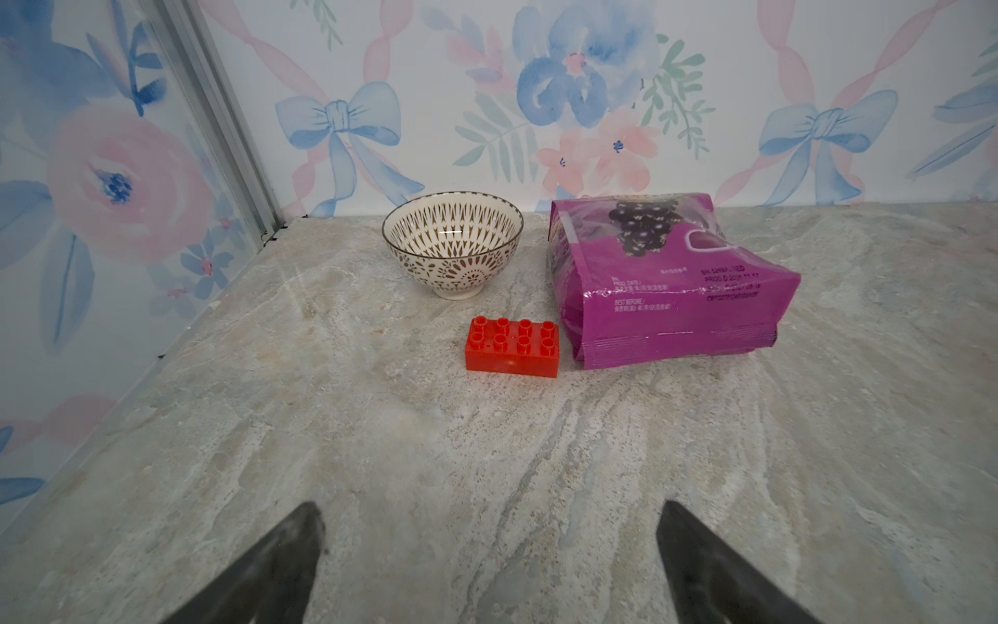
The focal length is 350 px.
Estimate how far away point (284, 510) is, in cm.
18.5
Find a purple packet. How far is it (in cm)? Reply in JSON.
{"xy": [660, 291], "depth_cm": 20.7}
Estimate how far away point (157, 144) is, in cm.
33.8
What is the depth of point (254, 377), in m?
0.254
